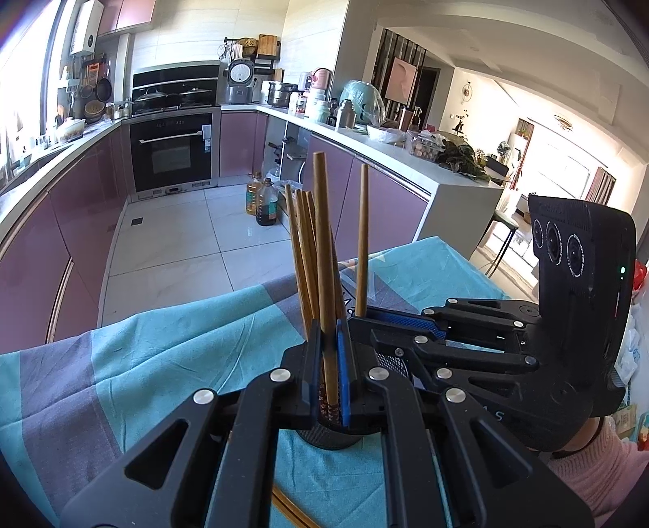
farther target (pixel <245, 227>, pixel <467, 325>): Pixel <245, 227>.
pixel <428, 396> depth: 0.07 meters.
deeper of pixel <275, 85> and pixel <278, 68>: Pixel <278, 68>.
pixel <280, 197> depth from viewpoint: 1.75 meters.
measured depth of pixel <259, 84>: 1.98 meters.
